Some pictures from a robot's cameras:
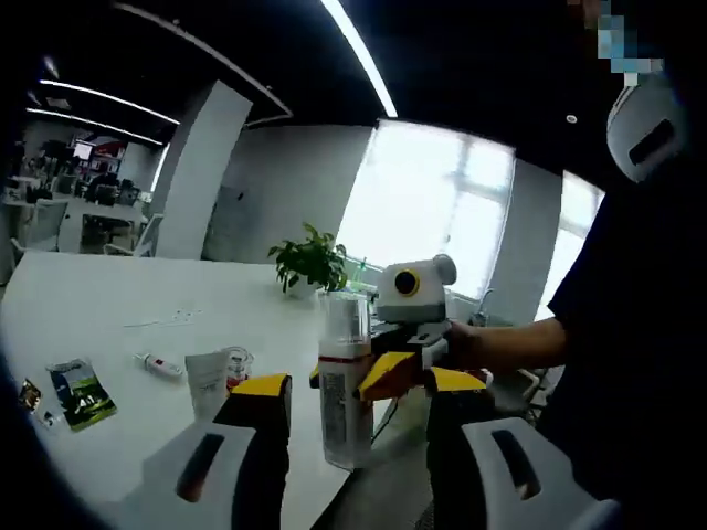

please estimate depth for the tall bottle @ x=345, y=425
approximately 0.4 ft
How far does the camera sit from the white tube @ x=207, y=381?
approximately 0.6 ft
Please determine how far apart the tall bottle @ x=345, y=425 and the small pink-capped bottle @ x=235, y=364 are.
approximately 0.6 ft
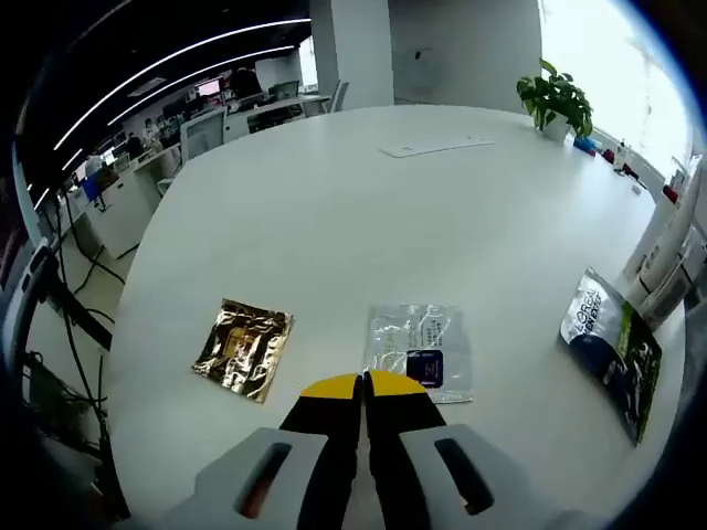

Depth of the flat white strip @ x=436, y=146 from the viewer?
approximately 1.3 ft
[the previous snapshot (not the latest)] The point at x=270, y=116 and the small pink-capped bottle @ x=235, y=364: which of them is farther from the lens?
the point at x=270, y=116
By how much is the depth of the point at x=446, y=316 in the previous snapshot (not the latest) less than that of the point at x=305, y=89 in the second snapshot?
12.2 ft
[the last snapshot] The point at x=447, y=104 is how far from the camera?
approximately 7.5 ft
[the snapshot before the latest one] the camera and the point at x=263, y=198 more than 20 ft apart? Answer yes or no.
no
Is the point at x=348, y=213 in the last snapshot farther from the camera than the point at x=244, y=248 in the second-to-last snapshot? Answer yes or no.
no
